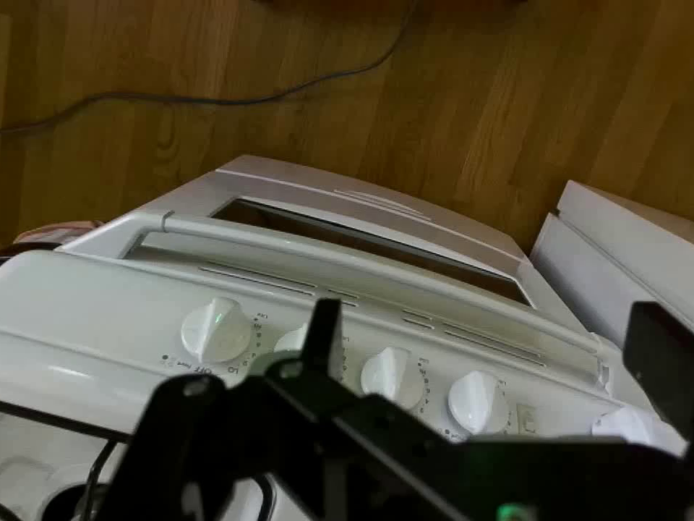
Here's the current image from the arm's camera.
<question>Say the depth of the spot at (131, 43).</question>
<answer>107.4 cm</answer>
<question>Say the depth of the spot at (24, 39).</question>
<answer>109.0 cm</answer>
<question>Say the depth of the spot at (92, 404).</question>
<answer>37.3 cm</answer>
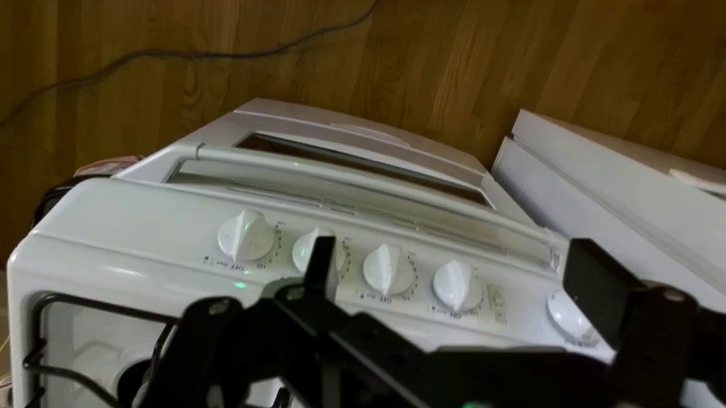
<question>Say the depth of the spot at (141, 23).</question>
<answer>103.8 cm</answer>
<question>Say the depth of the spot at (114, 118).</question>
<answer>112.0 cm</answer>
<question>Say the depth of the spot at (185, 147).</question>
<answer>48.4 cm</answer>
